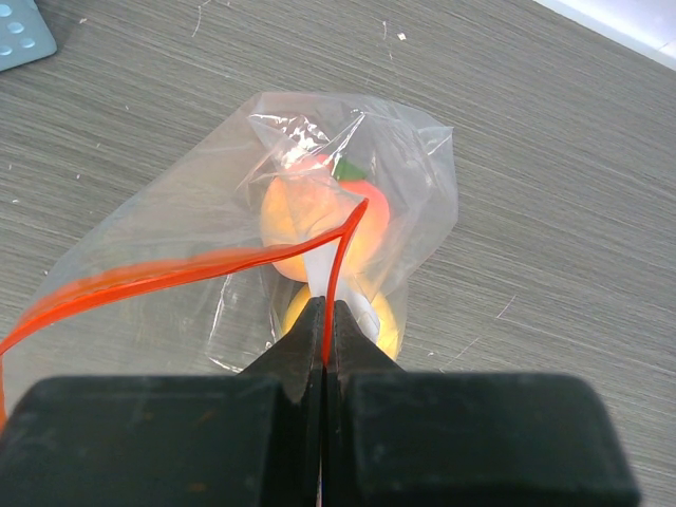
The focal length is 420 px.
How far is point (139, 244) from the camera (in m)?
0.322
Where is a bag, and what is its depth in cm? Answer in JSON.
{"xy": [205, 266], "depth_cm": 34.6}
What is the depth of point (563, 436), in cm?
3.2
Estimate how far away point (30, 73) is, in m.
0.298
